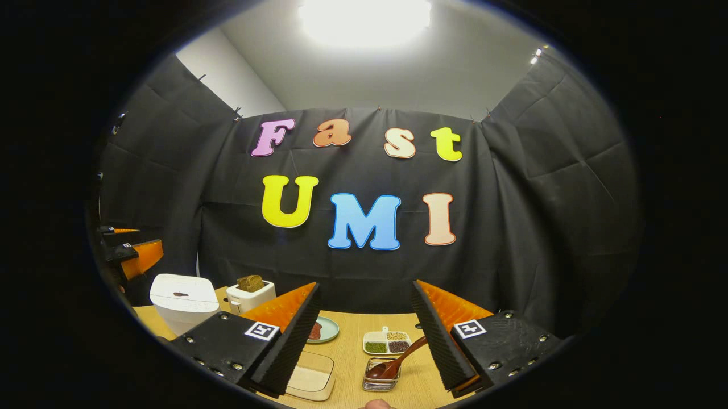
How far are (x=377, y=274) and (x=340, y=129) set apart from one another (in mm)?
959

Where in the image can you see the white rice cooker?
(183, 301)

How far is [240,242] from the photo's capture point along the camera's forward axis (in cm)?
84.2

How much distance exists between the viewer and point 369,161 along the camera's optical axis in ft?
3.198

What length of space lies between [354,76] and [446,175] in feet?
6.797

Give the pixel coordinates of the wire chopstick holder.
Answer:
(377, 385)

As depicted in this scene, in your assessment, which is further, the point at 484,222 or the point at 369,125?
the point at 369,125

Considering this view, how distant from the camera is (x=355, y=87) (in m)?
2.041

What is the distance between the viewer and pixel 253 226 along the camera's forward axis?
0.867m

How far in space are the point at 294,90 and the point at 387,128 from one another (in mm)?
2262

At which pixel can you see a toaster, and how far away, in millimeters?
[250,294], 455 millimeters

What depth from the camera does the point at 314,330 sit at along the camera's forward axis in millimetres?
484

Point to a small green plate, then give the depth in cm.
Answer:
(327, 328), 51.7 cm

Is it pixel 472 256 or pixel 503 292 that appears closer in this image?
pixel 503 292

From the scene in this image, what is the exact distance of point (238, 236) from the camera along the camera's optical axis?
848 mm

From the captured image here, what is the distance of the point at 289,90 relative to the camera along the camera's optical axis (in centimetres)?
215.9

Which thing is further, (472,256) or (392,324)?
(472,256)

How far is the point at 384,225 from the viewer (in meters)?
0.879

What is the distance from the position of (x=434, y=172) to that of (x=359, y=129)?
0.540 m

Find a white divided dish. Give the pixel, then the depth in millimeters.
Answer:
[387,342], 436 millimeters

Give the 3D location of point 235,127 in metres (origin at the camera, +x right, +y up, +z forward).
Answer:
(-1.009, 0.712, 1.030)

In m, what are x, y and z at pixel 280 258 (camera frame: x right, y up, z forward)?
(-0.434, -0.296, 0.835)

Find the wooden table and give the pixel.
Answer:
(352,355)
